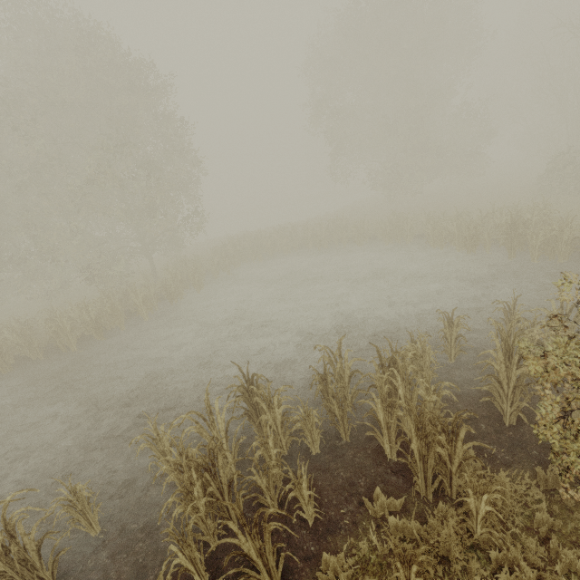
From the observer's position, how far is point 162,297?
59.9 ft

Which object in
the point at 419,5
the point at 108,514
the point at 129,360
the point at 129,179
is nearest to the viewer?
the point at 108,514

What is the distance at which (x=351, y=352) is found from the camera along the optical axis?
8.72m

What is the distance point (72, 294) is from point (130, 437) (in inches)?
757

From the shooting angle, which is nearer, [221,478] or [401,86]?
[221,478]

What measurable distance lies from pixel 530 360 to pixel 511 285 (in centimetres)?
857

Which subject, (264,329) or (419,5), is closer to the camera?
(264,329)

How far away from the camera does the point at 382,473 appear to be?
5.10 metres

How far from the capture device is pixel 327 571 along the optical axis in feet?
12.4

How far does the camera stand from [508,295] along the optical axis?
9852 millimetres

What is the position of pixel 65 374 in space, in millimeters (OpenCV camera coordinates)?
(-8719, 3294, 11273)

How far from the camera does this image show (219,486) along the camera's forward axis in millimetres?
4500

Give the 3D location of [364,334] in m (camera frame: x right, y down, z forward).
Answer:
(2.45, 1.47, 9.50)

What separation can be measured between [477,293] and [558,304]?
222 centimetres

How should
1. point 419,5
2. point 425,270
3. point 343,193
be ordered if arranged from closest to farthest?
point 425,270 → point 419,5 → point 343,193

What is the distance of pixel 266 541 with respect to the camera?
3.57 meters

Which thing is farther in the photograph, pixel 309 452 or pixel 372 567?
pixel 309 452

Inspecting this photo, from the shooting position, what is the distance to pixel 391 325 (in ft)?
31.7

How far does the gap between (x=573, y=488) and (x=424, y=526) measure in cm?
237

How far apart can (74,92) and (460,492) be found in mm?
21081

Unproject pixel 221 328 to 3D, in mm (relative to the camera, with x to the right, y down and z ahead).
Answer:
(-2907, 1636, 12320)

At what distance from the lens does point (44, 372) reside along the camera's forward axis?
11875 mm

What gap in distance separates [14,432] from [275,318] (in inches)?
350
